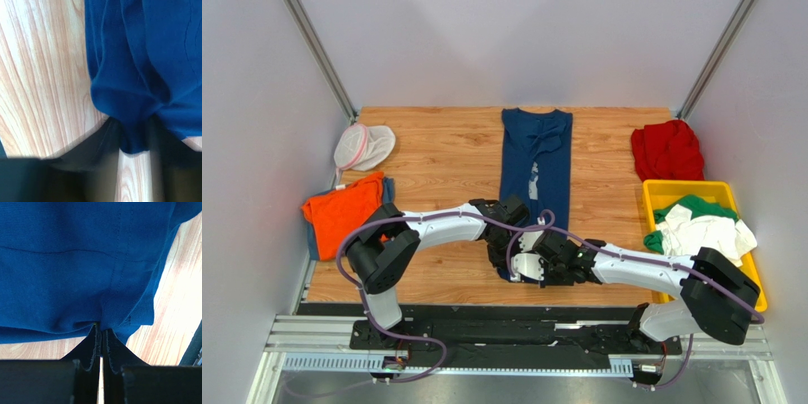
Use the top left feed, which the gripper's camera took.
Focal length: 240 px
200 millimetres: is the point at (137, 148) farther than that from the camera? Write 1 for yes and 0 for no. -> 0
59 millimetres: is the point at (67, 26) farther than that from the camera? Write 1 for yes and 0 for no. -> 1
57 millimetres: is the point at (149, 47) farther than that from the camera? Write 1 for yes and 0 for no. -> 1
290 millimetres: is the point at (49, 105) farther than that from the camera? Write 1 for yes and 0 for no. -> 0
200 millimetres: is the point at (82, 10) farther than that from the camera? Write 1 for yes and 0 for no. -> 0
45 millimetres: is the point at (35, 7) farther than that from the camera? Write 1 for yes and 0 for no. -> 1
